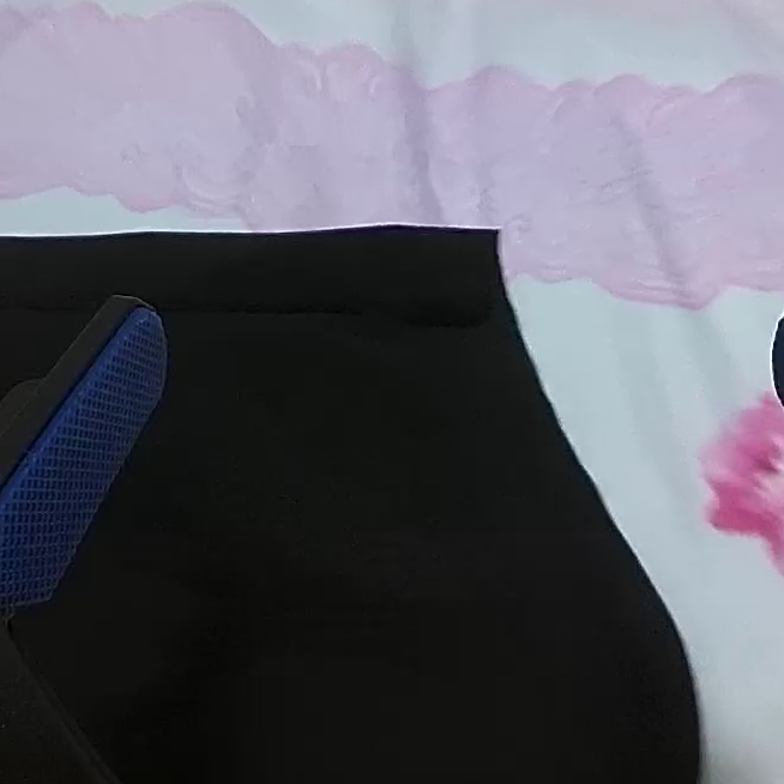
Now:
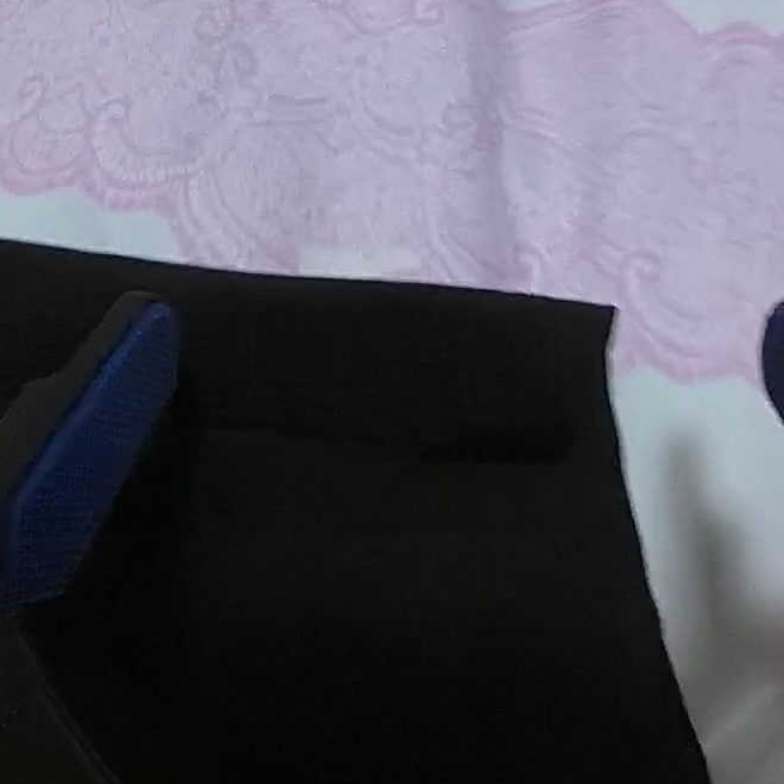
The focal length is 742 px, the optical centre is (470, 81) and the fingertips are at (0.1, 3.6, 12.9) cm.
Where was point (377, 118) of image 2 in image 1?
[353, 154]
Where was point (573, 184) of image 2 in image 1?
[474, 185]
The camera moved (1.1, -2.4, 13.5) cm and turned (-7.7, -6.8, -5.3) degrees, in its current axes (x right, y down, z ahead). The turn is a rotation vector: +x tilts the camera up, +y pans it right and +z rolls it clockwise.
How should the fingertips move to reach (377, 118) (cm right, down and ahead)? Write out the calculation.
Same point in image 1: (353, 154)
Lens distortion: small
Corrected for the turn = (353, 154) rotated by (7.7, 6.8, 5.3) degrees = (441, 47)
Parallax in y = 47 - 118 = -71 px
Pixels from centre = 47 - 81 = -34 px
Depth = (focal length * move down - pixels from centre * move ahead) / parallax = (742 * (-2.4) - (-34) * 13.5) / (-71) = (-1780.8 - (-459)) / (-71) = -1321.8 / (-71) = 18.6 cm
Right of the camera = (x - centre x) * depth / focal length = (377 - 470) * 18.6 / 742 = -2.3 cm
Down from the camera = (y - centre y) * depth / focal length = (118 - 81) * 18.6 / 742 = 0.9 cm
Offset = (right, down, depth) - fingertips = (-2.3, 0.9, 18.6) - (0.1, 3.6, 12.9) = (-2.4, -2.7, 5.7) cm
Between the fingers? no
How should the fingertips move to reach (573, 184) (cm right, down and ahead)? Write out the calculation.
Same point in image 1: (474, 185)
Lens distortion: small
Corrected for the turn = (474, 185) rotated by (7.7, 6.8, 5.3) degrees = (557, 89)
Parallax in y = 89 - 184 = -95 px
Pixels from centre = 89 - 81 = 8 px
Depth = (focal length * move down - pixels from centre * move ahead) / parallax = (742 * (-2.4) - 8 * 13.5) / (-95) = (-1780.8 - 108) / (-95) = -1888.8 / (-95) = 19.9 cm
Right of the camera = (x - centre x) * depth / focal length = (573 - 470) * 19.9 / 742 = 2.8 cm
Down from the camera = (y - centre y) * depth / focal length = (184 - 81) * 19.9 / 742 = 2.8 cm
Offset = (right, down, depth) - fingertips = (2.8, 2.8, 19.9) - (0.1, 3.6, 12.9) = (2.7, -0.8, 7.0) cm
Between the fingers? no
